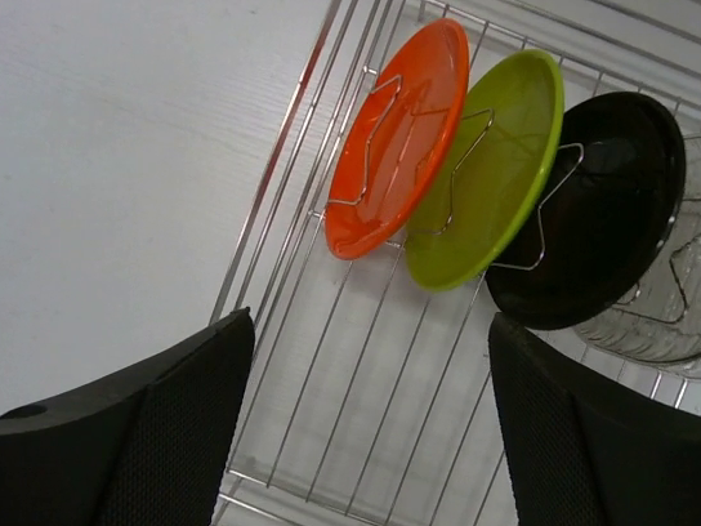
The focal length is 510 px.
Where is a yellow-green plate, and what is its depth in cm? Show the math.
Pixel: (500, 179)
Opposite edges: (436, 290), (546, 54)
Span in pixels = √((546 - 436)² + (290 - 54)²) = 260 px
Real span ≈ 13.7 cm
Distance = focal length · real span / span in pixels = 510 · 13.7 / 260 = 26.9 cm
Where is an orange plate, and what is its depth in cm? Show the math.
Pixel: (403, 130)
Opposite edges: (340, 257), (457, 24)
Span in pixels = √((457 - 340)² + (257 - 24)²) = 261 px
Real span ≈ 14.0 cm
Distance = focal length · real span / span in pixels = 510 · 14.0 / 261 = 27.4 cm
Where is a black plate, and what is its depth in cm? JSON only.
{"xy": [610, 218], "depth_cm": 27.7}
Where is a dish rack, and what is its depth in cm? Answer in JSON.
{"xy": [366, 459], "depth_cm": 38.5}
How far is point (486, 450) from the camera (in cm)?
38.6
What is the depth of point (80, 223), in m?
0.379
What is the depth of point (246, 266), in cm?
38.2
